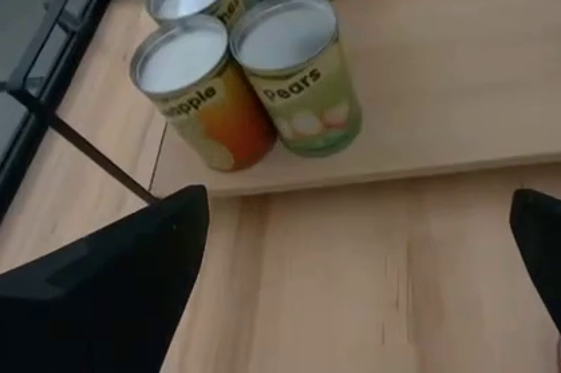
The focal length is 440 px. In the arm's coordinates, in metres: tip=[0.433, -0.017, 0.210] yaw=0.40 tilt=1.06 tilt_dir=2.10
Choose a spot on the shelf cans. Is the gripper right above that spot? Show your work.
Shelf cans: at (251, 66)
Going straight down, the gripper lands: below the picture
Offset right in the picture ≈ -0.073 m
Offset up in the picture ≈ 0.141 m
Picture right, in the arm's axes = (cos(yaw), sin(yaw)) = (cos(0.40), sin(0.40)) = (0.921, 0.389)
Picture up, in the arm's axes = (-sin(yaw), cos(yaw)) = (-0.389, 0.921)
Move = offset right * picture right + offset up * picture up = -0.073 * (0.921, 0.389) + 0.141 * (-0.389, 0.921) = (-0.122, 0.101) m
Target = tip + move = (0.433, -0.017) + (-0.122, 0.101) = (0.311, 0.084) m
Distance to move = sqrt((-0.122)^2 + 0.101^2) = 0.158 m
Lined up (within 0.02 m)? 0.158 >= 0.02, so no
